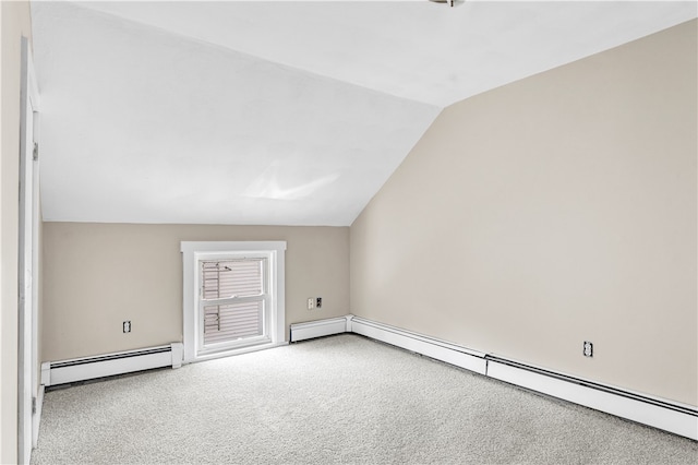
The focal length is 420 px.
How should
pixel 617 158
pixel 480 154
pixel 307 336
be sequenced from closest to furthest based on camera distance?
pixel 617 158 → pixel 480 154 → pixel 307 336

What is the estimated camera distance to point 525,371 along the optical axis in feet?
10.5

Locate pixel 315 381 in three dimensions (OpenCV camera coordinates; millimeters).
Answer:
(-270, 1210, 3381)

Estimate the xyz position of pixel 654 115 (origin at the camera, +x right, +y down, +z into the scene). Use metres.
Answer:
(1.88, -0.72, 2.56)

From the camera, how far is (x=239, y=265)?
15.3 feet

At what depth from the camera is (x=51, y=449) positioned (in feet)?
7.64

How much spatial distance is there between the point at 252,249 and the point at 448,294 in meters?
2.01

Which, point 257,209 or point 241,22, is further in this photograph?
point 257,209

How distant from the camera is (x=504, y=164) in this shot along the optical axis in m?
3.37

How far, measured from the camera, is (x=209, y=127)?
2.96 m

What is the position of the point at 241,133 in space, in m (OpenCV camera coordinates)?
(-0.81, -0.74, 3.12)

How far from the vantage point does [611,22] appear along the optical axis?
237cm

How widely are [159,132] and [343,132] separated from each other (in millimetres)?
1433

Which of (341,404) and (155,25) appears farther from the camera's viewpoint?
(341,404)

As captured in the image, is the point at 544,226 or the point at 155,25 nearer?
the point at 155,25

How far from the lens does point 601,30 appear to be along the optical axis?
8.04 feet

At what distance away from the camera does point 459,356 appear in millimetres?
3674

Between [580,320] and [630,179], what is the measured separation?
100cm

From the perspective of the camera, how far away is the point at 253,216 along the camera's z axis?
4.20 metres

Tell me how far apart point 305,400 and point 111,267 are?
1984 mm

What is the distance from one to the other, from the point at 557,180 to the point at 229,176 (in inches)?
102

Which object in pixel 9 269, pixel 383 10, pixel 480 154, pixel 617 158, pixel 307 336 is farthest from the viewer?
pixel 307 336

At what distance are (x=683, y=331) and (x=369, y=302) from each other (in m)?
2.93
